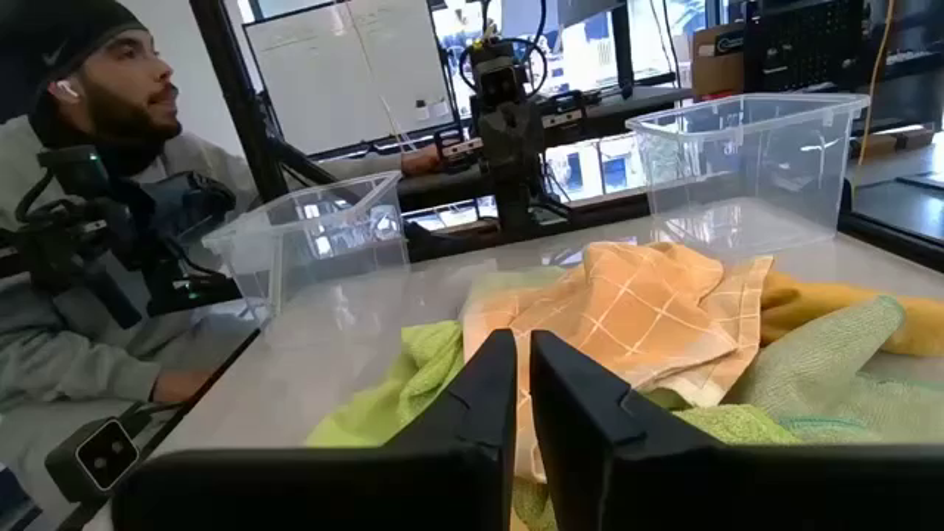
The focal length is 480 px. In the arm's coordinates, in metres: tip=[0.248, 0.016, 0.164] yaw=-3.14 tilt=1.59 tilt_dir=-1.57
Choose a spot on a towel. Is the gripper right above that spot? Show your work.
Towel: at (837, 404)
Going straight down, the gripper lands: below the image
Error right in the image ≈ 0.186 m
Error up in the image ≈ 0.162 m
Image right, in the arm's axes = (cos(yaw), sin(yaw)) = (cos(-3.14), sin(-3.14)) = (-1.000, -0.002)
Image up, in the arm's axes = (-sin(yaw), cos(yaw)) = (0.002, -1.000)
Move = error right · image right + error up · image up = 0.186 · (-1.000, -0.002) + 0.162 · (0.002, -1.000) = (-0.186, -0.162) m
Target = tip + move = (0.248, 0.016) + (-0.186, -0.162) = (0.062, -0.146) m
Length of the move = √((-0.186)² + (-0.162)²) = 0.247 m
Lined up (within 0.02 m)? 0.247 ≥ 0.02, so no
